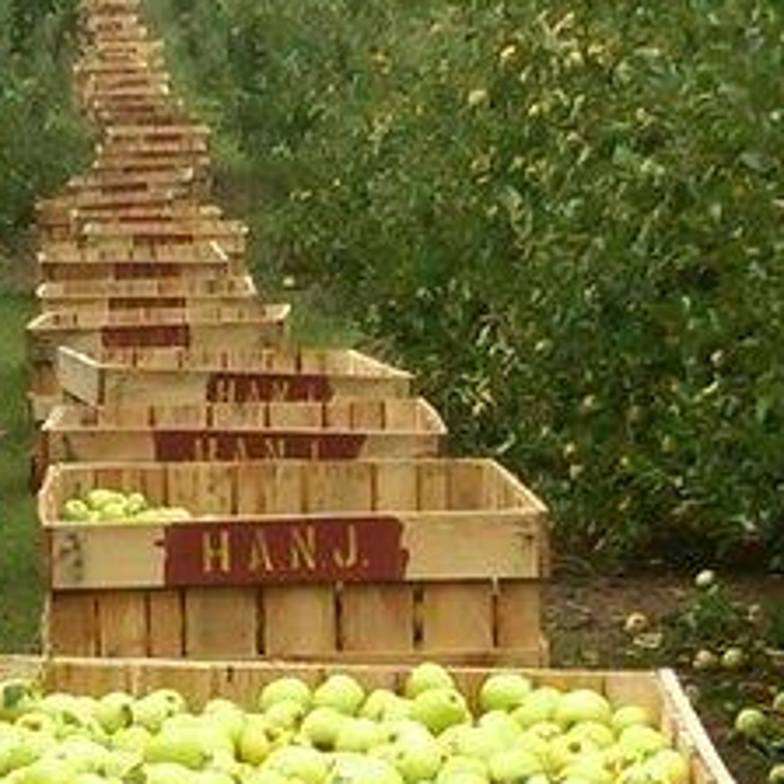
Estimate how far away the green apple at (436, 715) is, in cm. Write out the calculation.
Endpoints: (415, 719), (461, 696)
True size ≈ 10.8 cm
Size in the image = √((461 − 415)² + (719 − 696)²) = 51 px
Focal length ≈ 2710 px
Distance = focal length × true size / size in the image = 2710 × 10.8 / 51 = 573.9 cm
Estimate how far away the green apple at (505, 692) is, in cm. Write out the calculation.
Endpoints: (478, 691), (533, 691)
True size ≈ 11.7 cm
Size in the image = 533 − 478 = 55 px
Distance = focal length × true size / size in the image = 2710 × 11.7 / 55 = 576.5 cm
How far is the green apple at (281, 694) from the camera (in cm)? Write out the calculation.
Endpoints: (258, 695), (312, 692)
True size ≈ 11.7 cm
Size in the image = √((312 − 258)² + (695 − 692)²) = 54 px
Distance = focal length × true size / size in the image = 2710 × 11.7 / 54 = 587.2 cm
